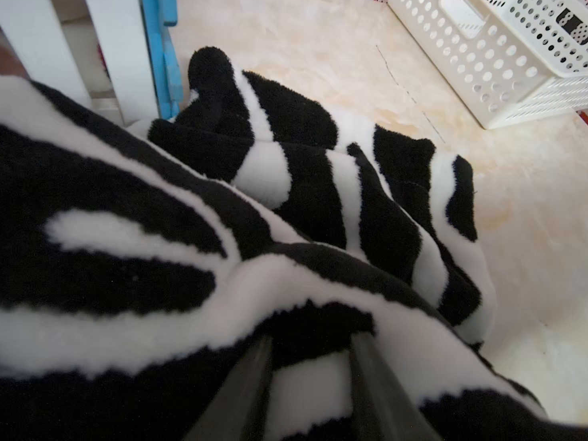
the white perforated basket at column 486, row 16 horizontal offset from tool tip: 18.8 cm to the right
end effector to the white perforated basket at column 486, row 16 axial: 26.9 cm
